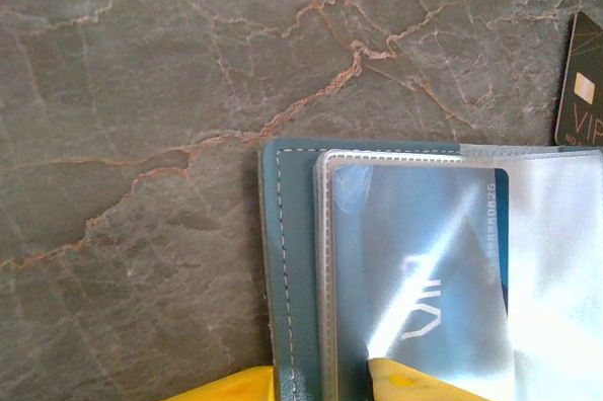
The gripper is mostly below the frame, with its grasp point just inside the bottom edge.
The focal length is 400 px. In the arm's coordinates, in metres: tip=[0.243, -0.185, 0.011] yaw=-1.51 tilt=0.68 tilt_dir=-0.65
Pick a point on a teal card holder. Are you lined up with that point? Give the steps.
Teal card holder: pixel (294, 295)
Spot straight below the gripper: (324, 382)
Offset right in the image ≈ -0.009 m
Offset up in the image ≈ 0.021 m
Image right, in the arm's axes = (cos(yaw), sin(yaw)) = (cos(-1.51), sin(-1.51)) = (0.061, -0.998)
Image up, in the arm's axes = (-sin(yaw), cos(yaw)) = (0.998, 0.061)
Move = offset right × image right + offset up × image up = -0.009 × (0.061, -0.998) + 0.021 × (0.998, 0.061) = (0.020, 0.010) m
Target = tip + move = (0.243, -0.185) + (0.020, 0.010) = (0.263, -0.175) m
Length of the move = √(0.020² + 0.010²) = 0.022 m
Lined up (within 0.02 m)? 0.022 ≥ 0.02, so no
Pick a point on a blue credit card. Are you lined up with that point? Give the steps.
Blue credit card: pixel (427, 264)
Spot straight below the gripper: (324, 382)
Offset right in the image ≈ 0.026 m
Offset up in the image ≈ 0.026 m
Image right, in the arm's axes = (cos(yaw), sin(yaw)) = (cos(-1.51), sin(-1.51)) = (0.061, -0.998)
Image up, in the arm's axes = (-sin(yaw), cos(yaw)) = (0.998, 0.061)
Move = offset right × image right + offset up × image up = 0.026 × (0.061, -0.998) + 0.026 × (0.998, 0.061) = (0.028, -0.024) m
Target = tip + move = (0.243, -0.185) + (0.028, -0.024) = (0.271, -0.209) m
Length of the move = √(0.028² + (-0.024)²) = 0.037 m
Lined up (within 0.02 m)? 0.037 ≥ 0.02, so no
